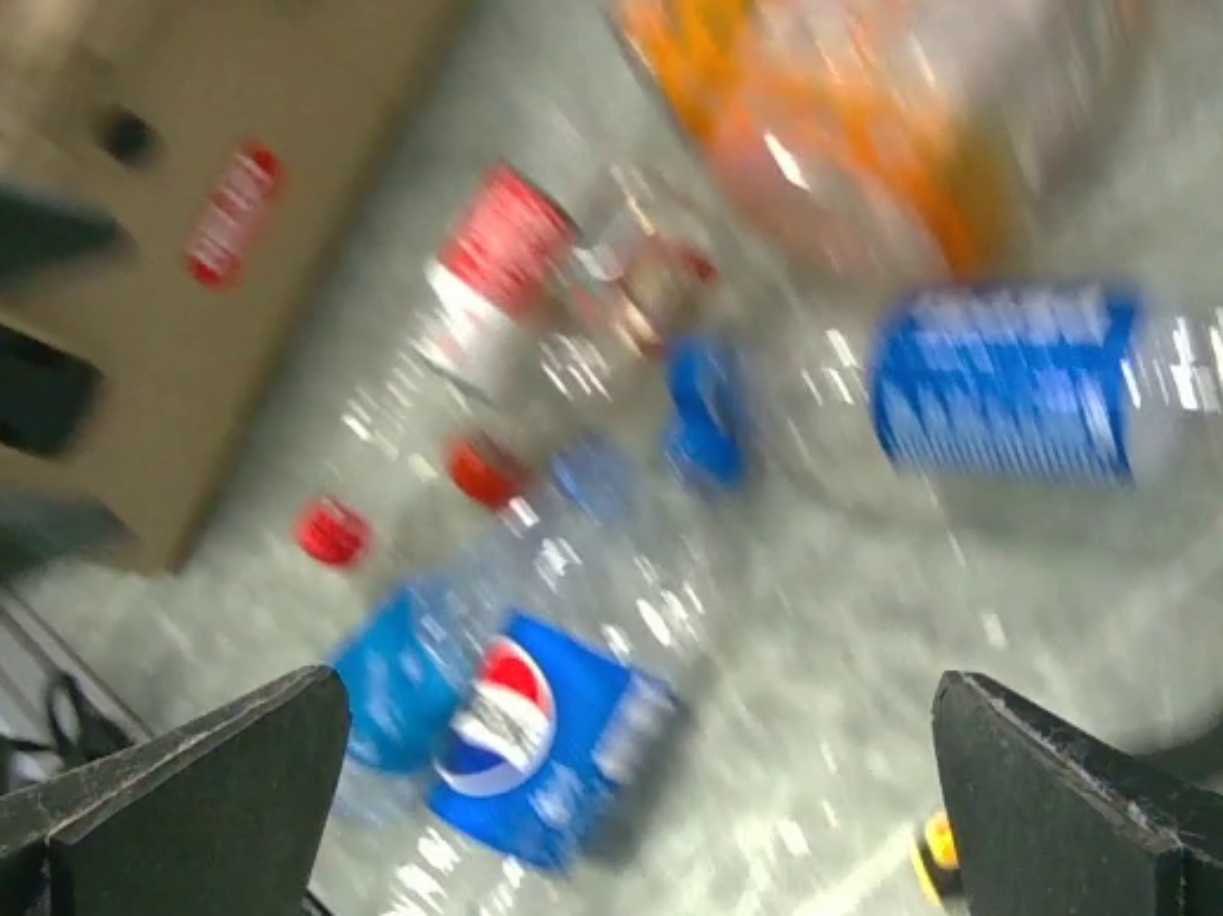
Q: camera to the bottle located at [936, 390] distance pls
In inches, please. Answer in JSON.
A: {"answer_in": 11.8}
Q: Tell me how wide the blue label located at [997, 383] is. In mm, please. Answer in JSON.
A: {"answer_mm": 72}
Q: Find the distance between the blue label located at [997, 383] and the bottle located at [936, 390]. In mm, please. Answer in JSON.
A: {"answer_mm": 19}
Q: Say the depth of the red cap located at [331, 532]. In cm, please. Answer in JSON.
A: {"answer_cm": 45.3}
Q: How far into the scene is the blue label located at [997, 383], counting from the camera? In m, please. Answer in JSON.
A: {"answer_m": 0.288}
